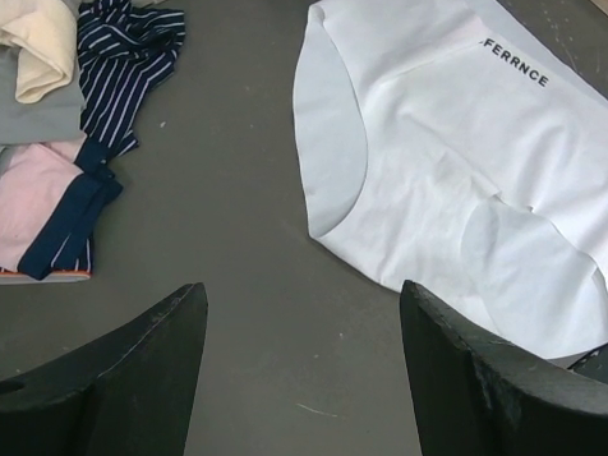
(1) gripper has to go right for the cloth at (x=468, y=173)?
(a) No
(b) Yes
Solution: b
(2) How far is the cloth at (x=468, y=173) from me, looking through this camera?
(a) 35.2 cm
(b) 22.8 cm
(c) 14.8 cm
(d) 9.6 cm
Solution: a
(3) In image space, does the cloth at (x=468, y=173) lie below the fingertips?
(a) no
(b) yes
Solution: a
